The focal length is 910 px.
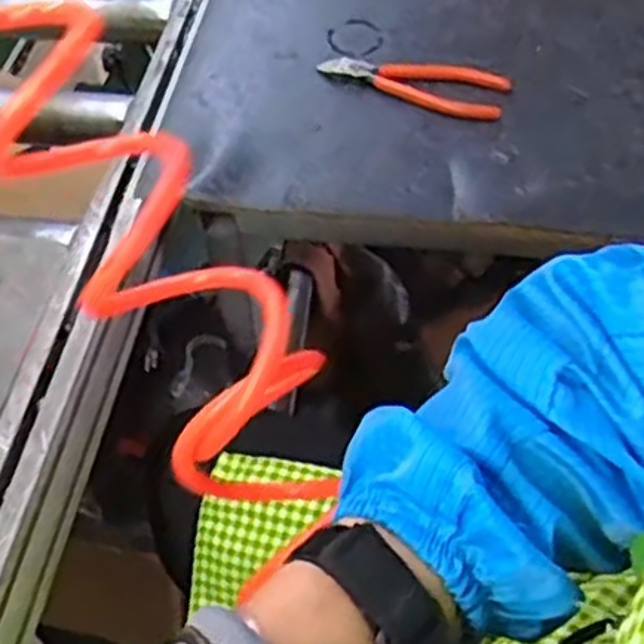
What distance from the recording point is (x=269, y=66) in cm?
75.4

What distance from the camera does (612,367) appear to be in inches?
14.08

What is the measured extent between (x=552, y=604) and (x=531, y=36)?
558 mm

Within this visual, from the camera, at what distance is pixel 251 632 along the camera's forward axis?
28.3 centimetres

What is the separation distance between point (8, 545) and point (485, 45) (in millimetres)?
532

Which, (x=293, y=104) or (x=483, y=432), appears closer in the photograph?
(x=483, y=432)

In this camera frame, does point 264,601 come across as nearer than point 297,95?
Yes

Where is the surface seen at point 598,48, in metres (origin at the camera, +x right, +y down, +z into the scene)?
(0.227, -0.225, 0.746)

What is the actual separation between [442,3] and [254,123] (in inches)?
8.91

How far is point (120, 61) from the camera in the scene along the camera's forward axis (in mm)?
1169

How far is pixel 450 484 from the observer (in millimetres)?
315

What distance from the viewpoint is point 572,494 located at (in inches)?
13.93

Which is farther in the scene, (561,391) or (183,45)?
(183,45)

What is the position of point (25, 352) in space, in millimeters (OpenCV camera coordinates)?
(-200, 20, 608)

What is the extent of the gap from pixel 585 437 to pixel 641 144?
0.415 m

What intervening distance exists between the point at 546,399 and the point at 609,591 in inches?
3.91

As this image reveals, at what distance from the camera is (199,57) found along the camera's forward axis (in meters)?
0.758

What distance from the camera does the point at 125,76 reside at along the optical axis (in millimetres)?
1190

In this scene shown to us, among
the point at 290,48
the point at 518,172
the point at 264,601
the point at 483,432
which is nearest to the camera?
the point at 264,601

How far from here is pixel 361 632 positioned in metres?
0.299

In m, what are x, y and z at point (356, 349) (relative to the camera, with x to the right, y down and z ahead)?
(0.048, 0.037, 1.281)

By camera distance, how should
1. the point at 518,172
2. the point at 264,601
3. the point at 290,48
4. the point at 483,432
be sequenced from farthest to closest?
the point at 290,48 → the point at 518,172 → the point at 483,432 → the point at 264,601

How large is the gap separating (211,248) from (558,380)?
1.369 ft
